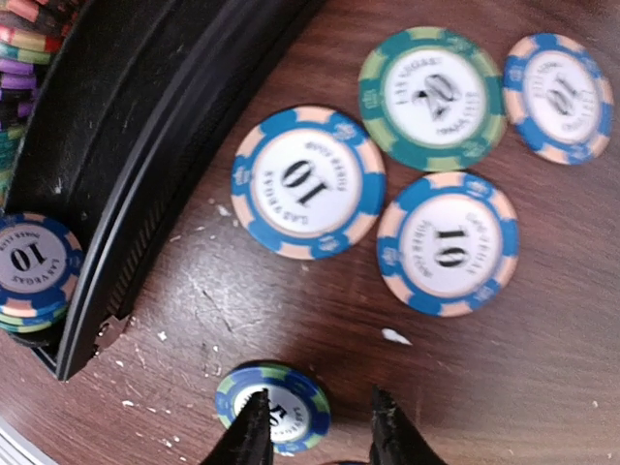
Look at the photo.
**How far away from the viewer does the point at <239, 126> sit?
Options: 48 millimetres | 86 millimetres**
86 millimetres

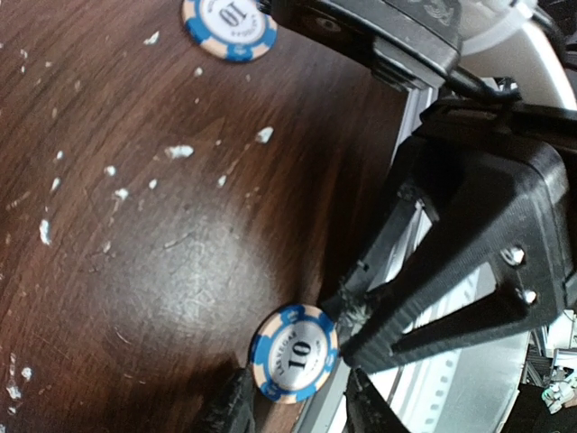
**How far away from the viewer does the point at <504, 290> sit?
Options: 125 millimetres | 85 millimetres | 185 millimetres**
85 millimetres

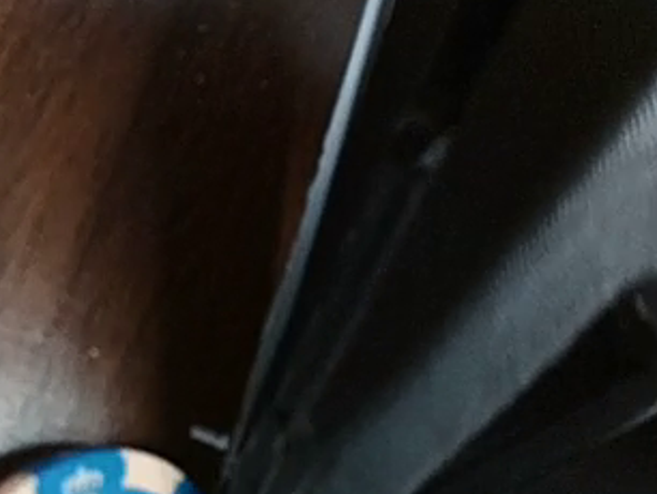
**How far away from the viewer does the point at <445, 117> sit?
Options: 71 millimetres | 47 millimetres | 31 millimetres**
71 millimetres

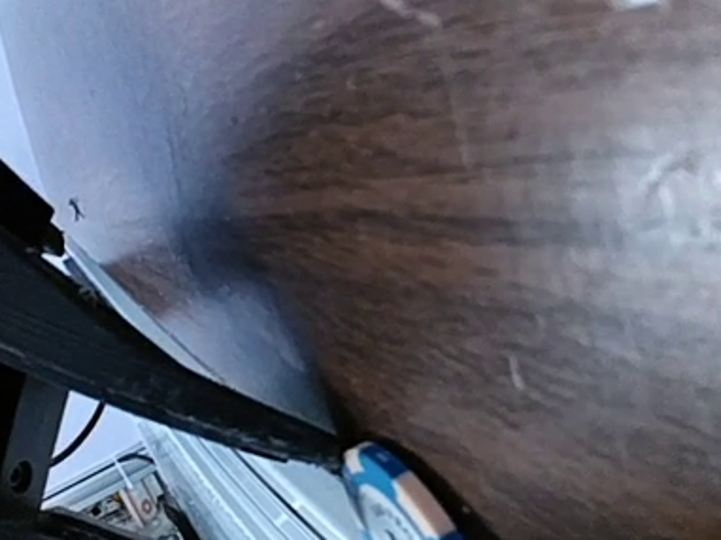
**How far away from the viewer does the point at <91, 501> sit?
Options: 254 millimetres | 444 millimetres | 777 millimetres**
777 millimetres

